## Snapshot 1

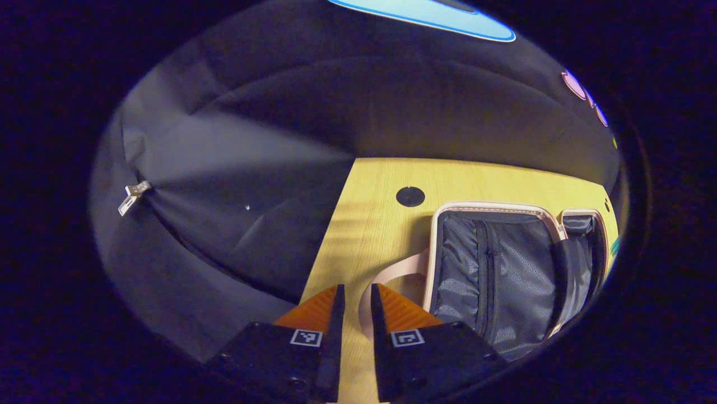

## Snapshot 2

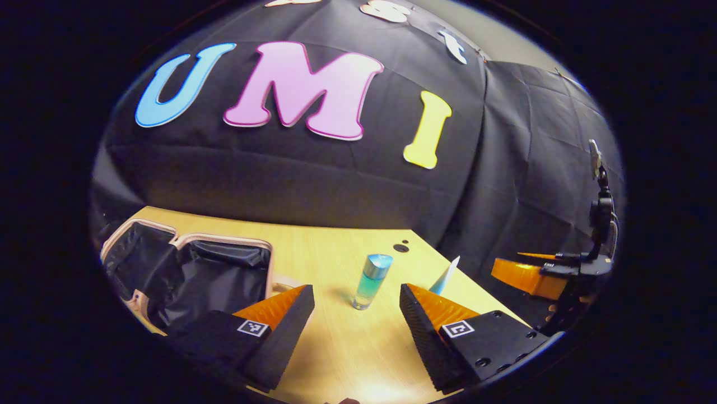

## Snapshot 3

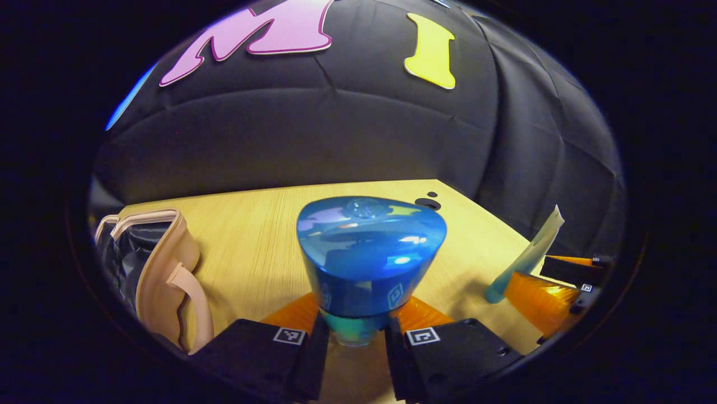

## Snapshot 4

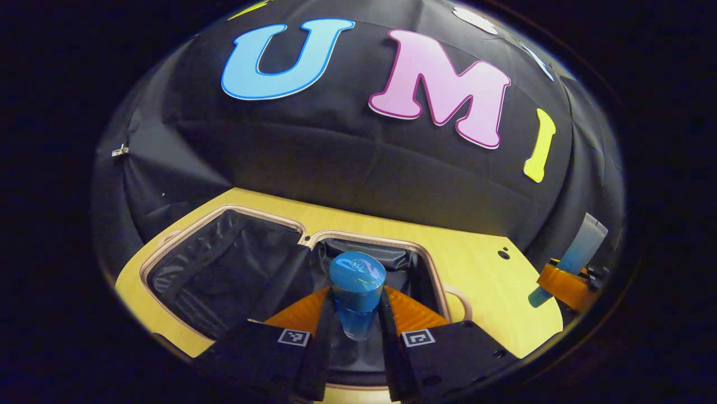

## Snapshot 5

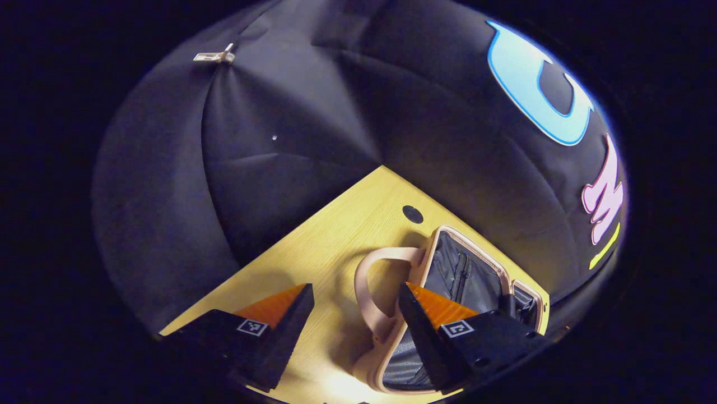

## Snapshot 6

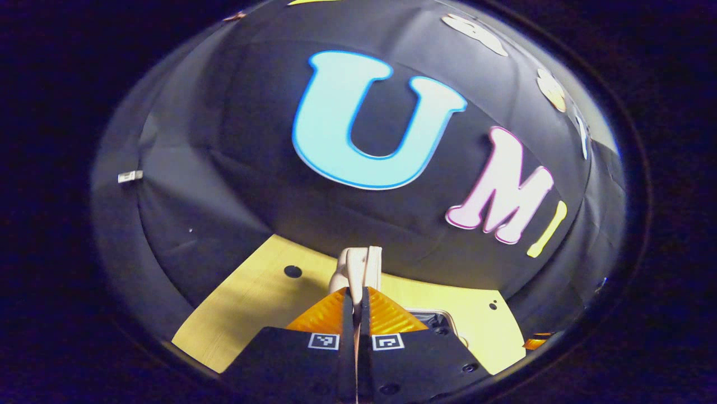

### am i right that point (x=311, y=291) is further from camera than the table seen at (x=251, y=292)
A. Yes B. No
A

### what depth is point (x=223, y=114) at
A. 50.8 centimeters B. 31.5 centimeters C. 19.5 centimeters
B

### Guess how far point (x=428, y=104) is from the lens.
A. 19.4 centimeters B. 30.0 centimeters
B

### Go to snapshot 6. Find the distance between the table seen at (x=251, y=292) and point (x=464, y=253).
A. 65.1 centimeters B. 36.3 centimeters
A

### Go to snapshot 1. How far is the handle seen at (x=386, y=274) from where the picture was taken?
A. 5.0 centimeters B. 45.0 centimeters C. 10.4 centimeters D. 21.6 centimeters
D

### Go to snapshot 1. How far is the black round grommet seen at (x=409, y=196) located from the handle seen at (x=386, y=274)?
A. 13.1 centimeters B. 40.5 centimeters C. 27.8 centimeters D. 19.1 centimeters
D

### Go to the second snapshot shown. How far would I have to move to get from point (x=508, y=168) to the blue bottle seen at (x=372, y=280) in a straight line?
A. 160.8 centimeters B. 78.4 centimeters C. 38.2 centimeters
B

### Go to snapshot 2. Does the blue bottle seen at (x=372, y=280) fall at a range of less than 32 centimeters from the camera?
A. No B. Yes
B

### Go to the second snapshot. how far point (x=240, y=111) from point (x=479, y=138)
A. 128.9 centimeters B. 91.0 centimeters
B

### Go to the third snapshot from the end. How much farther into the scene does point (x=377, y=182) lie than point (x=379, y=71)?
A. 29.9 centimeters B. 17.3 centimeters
B

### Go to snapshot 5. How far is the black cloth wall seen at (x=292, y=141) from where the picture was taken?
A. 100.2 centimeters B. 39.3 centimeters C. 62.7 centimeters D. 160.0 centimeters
B

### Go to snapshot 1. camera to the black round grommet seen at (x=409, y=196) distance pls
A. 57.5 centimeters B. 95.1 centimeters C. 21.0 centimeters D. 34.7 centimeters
D

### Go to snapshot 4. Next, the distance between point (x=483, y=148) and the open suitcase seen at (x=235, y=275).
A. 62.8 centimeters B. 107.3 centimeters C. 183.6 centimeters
A

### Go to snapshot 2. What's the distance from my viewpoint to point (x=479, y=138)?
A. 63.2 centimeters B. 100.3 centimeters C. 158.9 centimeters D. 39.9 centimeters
A

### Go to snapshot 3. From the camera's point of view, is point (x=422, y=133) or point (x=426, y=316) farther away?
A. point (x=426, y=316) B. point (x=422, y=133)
B

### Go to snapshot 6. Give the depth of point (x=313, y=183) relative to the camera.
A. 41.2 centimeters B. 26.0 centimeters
A

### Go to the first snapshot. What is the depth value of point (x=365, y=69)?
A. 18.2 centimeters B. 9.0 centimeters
A

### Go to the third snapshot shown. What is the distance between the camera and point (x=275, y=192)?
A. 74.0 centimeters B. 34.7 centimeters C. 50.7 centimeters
B

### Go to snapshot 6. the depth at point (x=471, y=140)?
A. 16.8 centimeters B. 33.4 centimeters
B

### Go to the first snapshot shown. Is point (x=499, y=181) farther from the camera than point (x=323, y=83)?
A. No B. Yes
B

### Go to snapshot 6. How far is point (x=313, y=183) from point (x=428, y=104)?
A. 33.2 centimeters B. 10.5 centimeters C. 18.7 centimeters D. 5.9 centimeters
A

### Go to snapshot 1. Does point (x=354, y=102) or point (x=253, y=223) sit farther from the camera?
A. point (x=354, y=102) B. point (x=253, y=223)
B

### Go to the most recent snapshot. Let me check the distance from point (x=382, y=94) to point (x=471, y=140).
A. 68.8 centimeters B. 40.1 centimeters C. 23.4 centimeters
C

